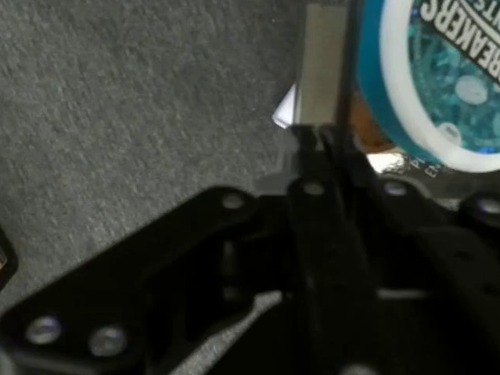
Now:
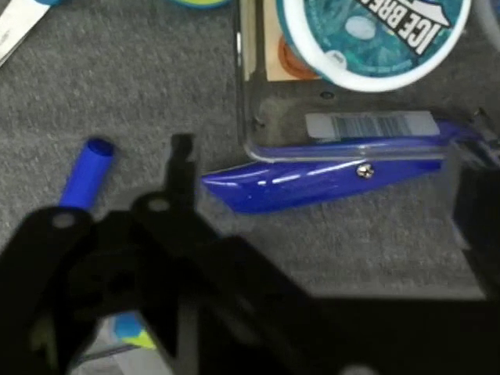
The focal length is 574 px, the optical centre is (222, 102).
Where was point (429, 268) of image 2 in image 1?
out of view
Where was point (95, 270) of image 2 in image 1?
on the gripper
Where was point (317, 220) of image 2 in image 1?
out of view
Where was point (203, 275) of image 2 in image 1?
on the gripper
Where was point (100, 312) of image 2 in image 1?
on the gripper
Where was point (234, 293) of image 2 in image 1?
on the gripper
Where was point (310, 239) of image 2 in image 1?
out of view
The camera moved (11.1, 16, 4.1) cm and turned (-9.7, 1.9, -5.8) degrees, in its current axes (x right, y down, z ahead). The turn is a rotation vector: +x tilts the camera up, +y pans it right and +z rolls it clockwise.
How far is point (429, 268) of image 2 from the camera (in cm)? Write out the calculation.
Match in image 1: out of view, so can't triangulate
Depth ≈ 33.6 cm
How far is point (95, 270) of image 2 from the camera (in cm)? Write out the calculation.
Match in image 1: it moves with the camera, so can't triangulate
Depth ≈ 11.1 cm
